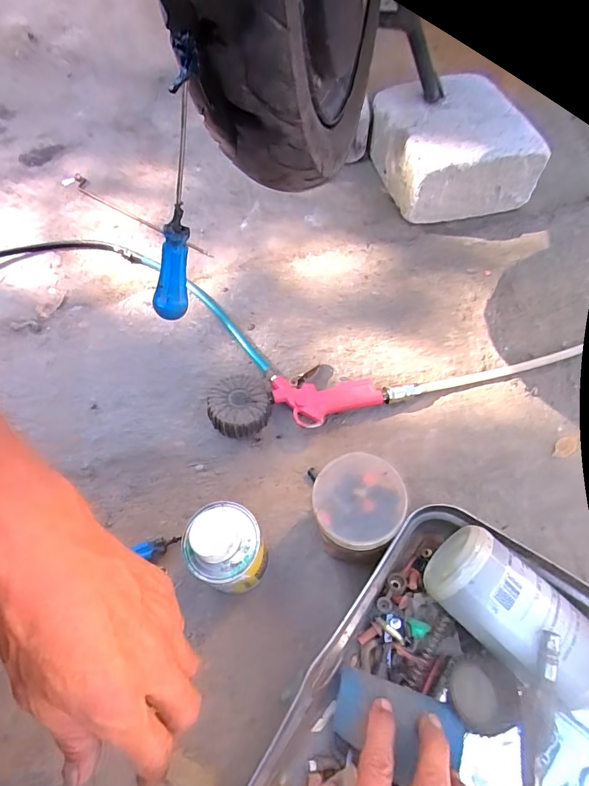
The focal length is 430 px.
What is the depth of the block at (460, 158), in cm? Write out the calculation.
Endpoints: (369, 152), (551, 152)
Real size ~ 29.5 cm
Size in the image = 551 - 369 = 182 px
Distance from the camera = focal length * real size / size in the image = 430 * 29.5 / 182 = 69.7 cm
